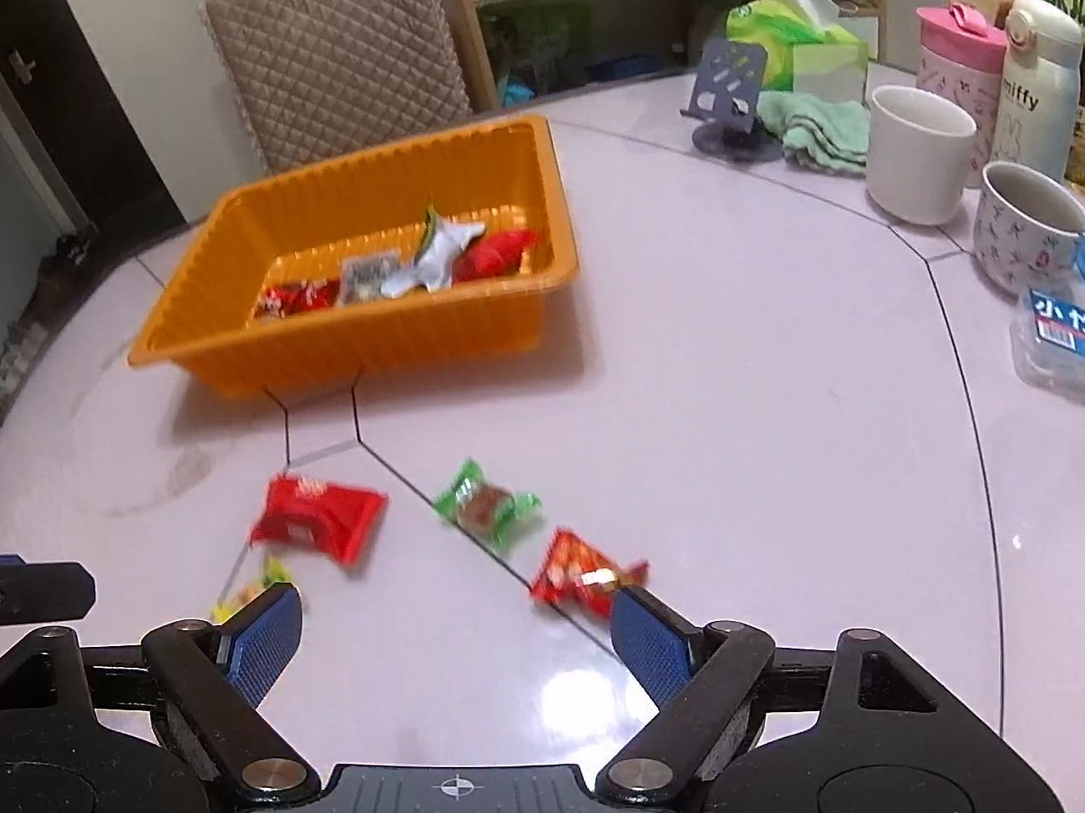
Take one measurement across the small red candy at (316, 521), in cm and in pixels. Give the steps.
Real size ≈ 3.3 cm
Endpoints: (311, 546), (326, 482)
Size in the image = √((326 − 311)² + (546 − 482)²) = 66 px
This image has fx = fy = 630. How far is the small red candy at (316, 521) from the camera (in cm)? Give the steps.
Depth = focal length × real size / size in the image = 630 × 3.3 / 66 = 31.5 cm
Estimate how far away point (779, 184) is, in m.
0.413
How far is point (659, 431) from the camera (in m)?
0.306
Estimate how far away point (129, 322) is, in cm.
52.3
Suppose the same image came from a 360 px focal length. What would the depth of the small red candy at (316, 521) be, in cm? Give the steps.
Depth = focal length × real size / size in the image = 360 × 3.3 / 66 = 18.0 cm
